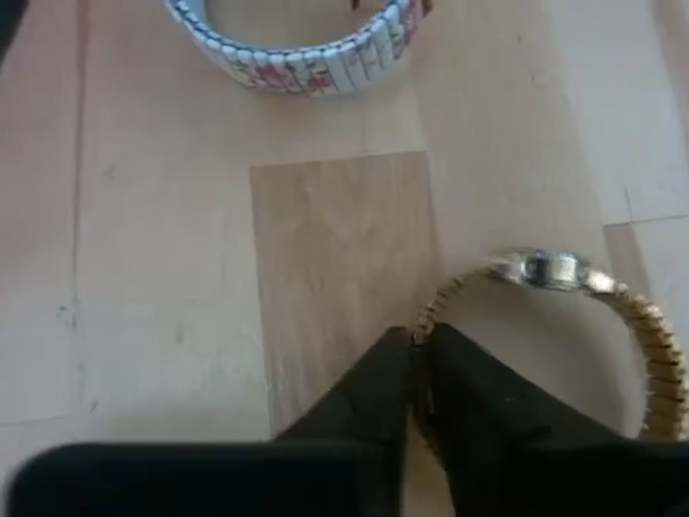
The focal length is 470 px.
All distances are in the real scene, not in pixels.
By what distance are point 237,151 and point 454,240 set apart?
6.0cm

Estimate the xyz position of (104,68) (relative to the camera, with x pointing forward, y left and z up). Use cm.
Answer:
(12.8, 6.3, 5.0)

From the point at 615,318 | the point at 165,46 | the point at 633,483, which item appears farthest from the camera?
the point at 165,46

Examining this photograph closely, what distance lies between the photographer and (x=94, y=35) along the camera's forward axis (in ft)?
0.427

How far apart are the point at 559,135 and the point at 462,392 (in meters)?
0.084

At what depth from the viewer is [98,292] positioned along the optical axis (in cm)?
11.3

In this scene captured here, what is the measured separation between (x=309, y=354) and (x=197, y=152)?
5.9 centimetres

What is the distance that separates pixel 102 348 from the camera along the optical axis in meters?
0.110

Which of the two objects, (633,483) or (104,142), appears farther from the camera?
(104,142)

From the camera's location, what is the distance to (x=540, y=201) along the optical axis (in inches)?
4.70

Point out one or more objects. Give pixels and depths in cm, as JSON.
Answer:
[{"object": "gold watch", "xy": [549, 270], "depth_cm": 9.9}]

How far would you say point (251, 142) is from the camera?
0.123 meters

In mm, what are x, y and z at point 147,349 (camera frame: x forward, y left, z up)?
(110, 45, -21)

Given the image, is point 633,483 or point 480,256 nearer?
point 633,483

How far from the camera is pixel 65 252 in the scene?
0.378 feet

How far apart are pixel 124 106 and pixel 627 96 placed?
139mm

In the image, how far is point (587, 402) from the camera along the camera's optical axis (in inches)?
4.03

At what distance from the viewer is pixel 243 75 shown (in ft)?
0.377
